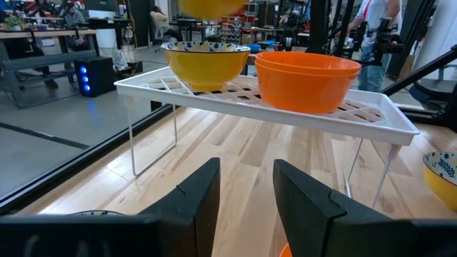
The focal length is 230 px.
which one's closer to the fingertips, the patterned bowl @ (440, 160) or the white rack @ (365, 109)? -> white rack
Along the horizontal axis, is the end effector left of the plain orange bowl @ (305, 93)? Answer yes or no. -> yes
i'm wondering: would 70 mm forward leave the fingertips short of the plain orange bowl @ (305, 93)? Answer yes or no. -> yes
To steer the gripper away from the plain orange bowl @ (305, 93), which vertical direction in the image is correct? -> down
